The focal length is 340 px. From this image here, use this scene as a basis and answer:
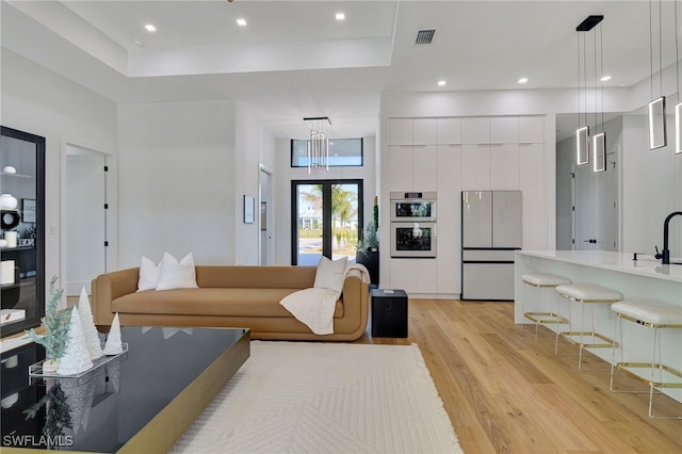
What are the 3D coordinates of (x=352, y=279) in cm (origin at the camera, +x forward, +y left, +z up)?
(331, -11, -51)

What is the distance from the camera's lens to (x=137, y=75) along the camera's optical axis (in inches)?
187

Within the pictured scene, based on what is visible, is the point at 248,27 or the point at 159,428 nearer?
the point at 159,428

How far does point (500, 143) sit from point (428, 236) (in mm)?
1842

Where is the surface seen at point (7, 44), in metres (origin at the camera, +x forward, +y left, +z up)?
(3.79, 3.72, 2.04)

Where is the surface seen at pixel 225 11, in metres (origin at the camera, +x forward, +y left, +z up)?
(3.88, 1.32, 2.46)

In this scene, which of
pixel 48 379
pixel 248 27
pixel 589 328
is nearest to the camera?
pixel 48 379

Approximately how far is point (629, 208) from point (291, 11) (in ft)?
18.7

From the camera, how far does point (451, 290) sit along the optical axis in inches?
214

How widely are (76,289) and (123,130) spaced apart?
2766mm

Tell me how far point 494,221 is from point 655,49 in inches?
110

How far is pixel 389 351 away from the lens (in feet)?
10.3

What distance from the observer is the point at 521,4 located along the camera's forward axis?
10.9 feet

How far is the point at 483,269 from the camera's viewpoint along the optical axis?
17.4ft

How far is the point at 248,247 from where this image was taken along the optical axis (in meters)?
6.24

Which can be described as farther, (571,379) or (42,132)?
(42,132)

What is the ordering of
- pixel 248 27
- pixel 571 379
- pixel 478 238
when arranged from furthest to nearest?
pixel 478 238 > pixel 248 27 > pixel 571 379

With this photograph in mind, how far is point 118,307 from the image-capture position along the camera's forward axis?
3.39 metres

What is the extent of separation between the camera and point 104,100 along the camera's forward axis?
545 cm

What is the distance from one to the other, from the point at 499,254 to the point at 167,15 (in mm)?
5496

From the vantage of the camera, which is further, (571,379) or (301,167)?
(301,167)

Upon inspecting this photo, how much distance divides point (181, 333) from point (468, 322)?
3.18 m

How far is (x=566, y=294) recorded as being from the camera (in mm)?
2820
